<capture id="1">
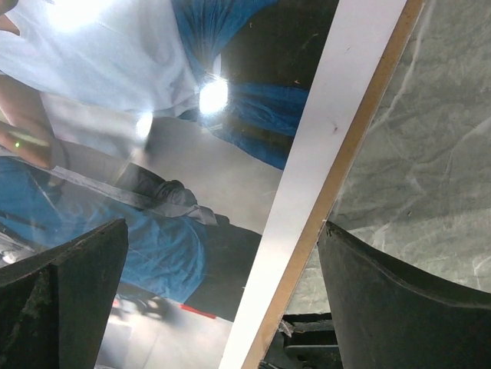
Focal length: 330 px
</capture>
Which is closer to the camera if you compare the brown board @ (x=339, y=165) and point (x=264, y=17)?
Point (x=264, y=17)
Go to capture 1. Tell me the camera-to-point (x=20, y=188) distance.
16.1 cm
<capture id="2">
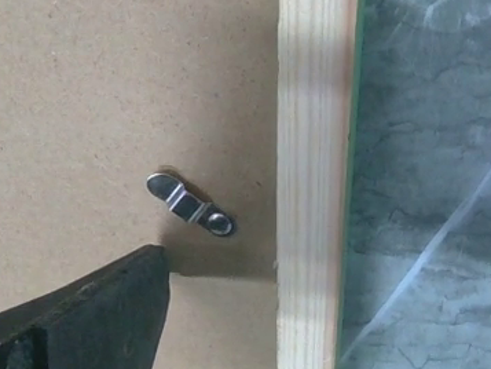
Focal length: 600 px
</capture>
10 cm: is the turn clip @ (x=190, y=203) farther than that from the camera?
Yes
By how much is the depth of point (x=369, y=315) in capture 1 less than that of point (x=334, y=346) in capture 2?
7.3 cm
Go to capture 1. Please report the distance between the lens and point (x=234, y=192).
14.3 cm
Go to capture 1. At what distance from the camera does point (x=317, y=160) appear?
12.6 cm
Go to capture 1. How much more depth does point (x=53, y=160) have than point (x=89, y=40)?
3.9 cm
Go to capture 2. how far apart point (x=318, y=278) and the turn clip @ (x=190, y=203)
3.8 cm
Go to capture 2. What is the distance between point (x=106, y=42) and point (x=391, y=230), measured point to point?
8.3 cm
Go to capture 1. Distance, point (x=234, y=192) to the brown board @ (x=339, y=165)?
4.4 cm
